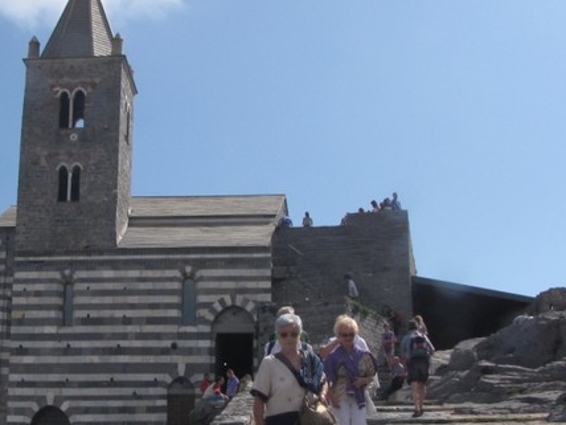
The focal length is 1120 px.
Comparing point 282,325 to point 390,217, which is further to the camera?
point 390,217

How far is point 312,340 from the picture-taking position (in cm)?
2556

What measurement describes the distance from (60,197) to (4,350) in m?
4.49

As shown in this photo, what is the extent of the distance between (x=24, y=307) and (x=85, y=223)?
2.89m

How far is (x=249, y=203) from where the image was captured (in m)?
34.3

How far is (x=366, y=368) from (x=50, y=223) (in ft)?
69.8

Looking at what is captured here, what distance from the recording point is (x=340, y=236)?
3051 cm

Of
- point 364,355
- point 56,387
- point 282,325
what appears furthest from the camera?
point 56,387

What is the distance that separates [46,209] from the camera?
30571 millimetres

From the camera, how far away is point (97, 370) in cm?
2904

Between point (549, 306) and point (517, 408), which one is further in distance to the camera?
point (549, 306)

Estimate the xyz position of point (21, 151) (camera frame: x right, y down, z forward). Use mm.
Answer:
(-7371, -1726, 31101)

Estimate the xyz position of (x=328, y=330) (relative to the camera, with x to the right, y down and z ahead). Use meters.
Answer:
(1.06, 2.77, 26.47)

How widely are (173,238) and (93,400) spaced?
197 inches

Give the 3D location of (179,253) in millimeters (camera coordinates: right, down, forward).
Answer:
(-2809, 1109, 30085)

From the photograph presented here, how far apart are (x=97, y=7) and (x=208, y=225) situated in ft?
25.4

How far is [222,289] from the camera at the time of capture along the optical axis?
2969cm

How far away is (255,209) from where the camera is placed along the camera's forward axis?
3351 cm

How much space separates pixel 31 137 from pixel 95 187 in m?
2.46

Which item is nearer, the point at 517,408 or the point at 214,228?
the point at 517,408

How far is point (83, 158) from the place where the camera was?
31.1 meters

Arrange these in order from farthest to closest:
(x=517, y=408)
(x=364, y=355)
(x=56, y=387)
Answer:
(x=56, y=387)
(x=517, y=408)
(x=364, y=355)

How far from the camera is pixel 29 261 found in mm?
29913
